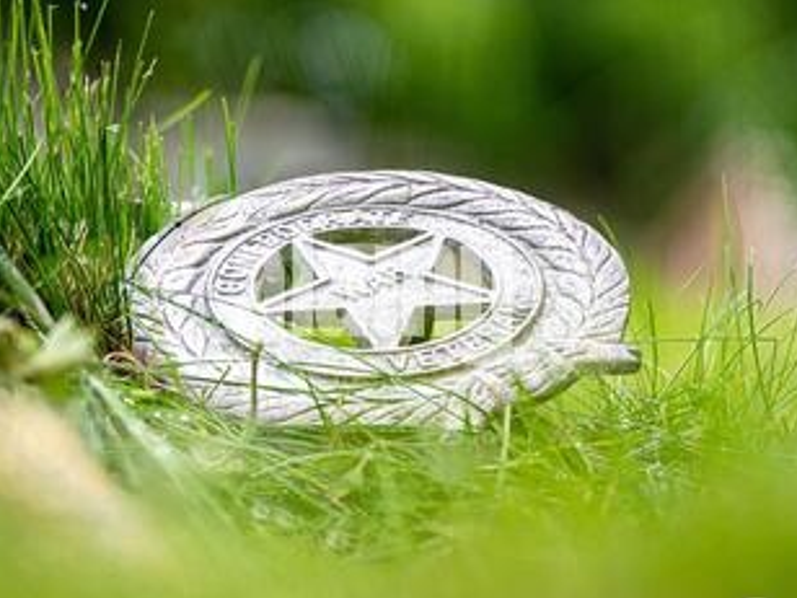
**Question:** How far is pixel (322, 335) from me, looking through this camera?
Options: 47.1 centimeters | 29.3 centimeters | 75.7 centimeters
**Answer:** 75.7 centimeters

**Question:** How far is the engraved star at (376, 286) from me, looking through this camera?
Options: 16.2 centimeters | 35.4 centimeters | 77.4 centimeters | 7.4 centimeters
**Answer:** 77.4 centimeters

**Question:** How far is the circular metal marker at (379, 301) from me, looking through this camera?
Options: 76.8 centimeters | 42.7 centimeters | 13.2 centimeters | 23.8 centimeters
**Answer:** 76.8 centimeters

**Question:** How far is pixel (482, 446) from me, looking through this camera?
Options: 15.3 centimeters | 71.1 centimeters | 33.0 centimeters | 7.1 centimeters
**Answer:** 71.1 centimeters

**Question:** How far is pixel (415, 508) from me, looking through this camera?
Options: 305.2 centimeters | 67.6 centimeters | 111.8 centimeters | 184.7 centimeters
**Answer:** 67.6 centimeters

